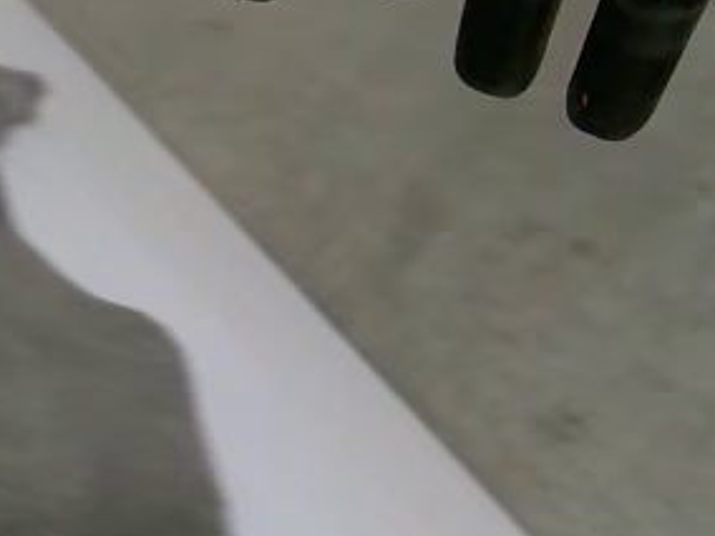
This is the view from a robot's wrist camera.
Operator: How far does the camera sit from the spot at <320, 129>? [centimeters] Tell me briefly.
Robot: It's roughly 78.1 centimetres from the lens.
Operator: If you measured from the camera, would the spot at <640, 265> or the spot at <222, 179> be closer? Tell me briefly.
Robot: That would be the spot at <640, 265>.
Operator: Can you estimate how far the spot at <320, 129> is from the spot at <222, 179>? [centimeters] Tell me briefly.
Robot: I get 9.3 centimetres.
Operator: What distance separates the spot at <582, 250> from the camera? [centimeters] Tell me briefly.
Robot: The camera is 70.3 centimetres from the spot at <582, 250>.
